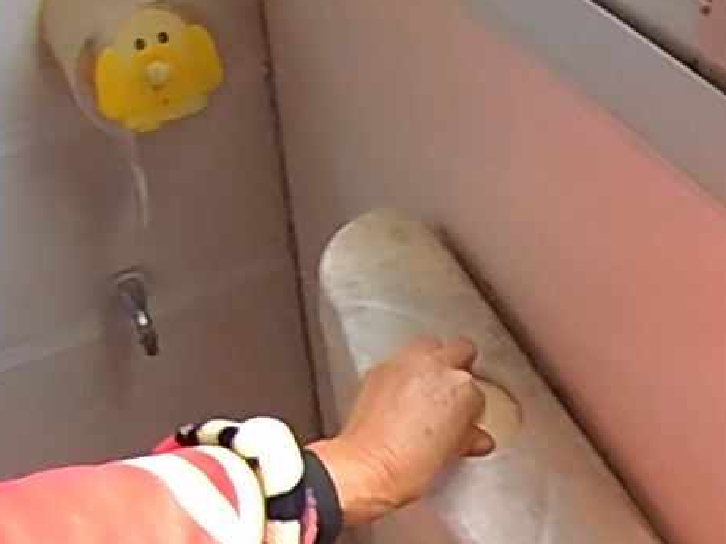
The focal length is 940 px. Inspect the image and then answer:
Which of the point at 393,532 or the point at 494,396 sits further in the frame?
the point at 393,532

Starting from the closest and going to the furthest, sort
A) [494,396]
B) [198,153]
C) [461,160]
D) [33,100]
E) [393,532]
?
[494,396], [393,532], [33,100], [198,153], [461,160]

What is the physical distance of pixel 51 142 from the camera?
1029 millimetres

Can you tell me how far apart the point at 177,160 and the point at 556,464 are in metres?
0.677

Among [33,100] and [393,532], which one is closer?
[393,532]

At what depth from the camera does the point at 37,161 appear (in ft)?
3.436

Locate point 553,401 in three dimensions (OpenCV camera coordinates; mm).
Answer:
(130, 88, 645)

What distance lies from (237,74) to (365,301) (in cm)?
48.7

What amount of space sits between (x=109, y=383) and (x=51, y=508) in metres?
0.919

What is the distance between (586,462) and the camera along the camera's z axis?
2.002ft

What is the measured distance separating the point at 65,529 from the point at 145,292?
2.760 ft

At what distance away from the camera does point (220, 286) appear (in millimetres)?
1279

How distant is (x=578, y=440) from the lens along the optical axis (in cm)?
62.0

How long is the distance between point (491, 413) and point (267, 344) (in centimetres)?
74.4

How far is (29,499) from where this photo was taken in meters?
0.380

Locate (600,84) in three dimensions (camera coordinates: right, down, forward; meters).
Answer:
(0.287, -0.227, 1.134)

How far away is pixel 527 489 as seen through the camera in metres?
0.596

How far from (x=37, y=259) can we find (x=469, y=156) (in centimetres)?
56.5

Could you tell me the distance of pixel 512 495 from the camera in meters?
0.596

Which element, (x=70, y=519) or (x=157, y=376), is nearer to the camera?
(x=70, y=519)

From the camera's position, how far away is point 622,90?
3.611 ft

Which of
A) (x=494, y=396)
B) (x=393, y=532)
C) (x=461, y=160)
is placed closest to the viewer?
(x=494, y=396)

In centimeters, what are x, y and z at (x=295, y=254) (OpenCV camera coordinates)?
(-9.3, -2.4, 130.8)
